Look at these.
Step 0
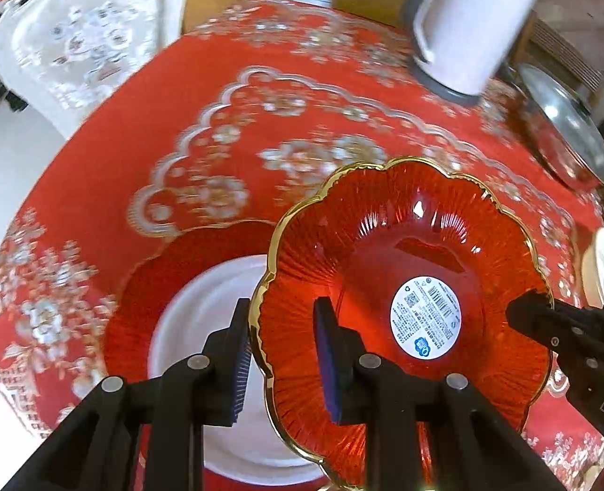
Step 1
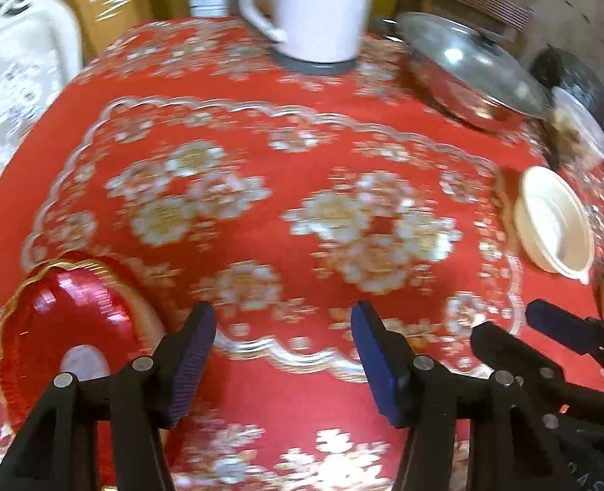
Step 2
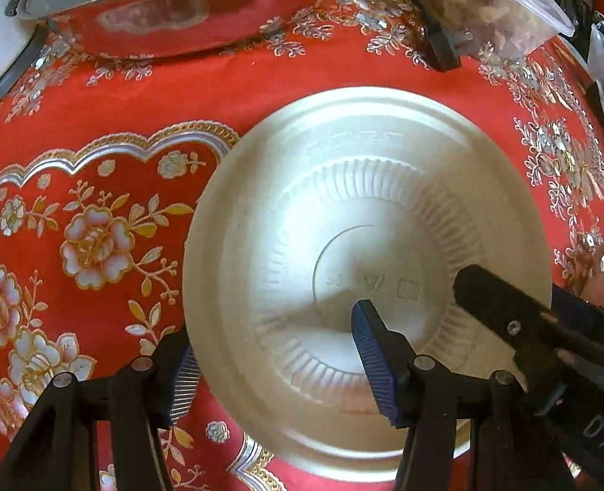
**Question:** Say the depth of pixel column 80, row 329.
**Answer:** Depth: 4.5 inches.

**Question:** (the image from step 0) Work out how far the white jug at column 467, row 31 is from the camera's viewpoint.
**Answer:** Looks like 10.2 inches.

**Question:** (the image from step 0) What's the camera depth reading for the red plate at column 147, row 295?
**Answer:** It's roughly 7.2 inches from the lens.

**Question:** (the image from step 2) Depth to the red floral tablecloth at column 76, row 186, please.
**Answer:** Somewhere near 5.1 inches.

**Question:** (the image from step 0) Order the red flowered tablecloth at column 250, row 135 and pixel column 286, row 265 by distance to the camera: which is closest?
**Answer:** Pretty sure it's pixel column 286, row 265.

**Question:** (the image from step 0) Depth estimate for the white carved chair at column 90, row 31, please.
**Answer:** Roughly 15.2 inches from the viewpoint.

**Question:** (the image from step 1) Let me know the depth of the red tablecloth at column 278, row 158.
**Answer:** 11.5 inches, roughly.

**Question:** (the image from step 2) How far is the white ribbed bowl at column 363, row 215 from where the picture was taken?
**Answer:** 5.4 inches from the camera.

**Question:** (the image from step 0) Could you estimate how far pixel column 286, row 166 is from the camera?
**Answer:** I'd say 11.2 inches.

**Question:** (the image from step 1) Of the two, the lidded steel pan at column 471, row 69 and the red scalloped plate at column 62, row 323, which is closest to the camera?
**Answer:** The red scalloped plate, it seems.

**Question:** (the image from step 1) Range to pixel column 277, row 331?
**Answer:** It's 8.8 inches away.

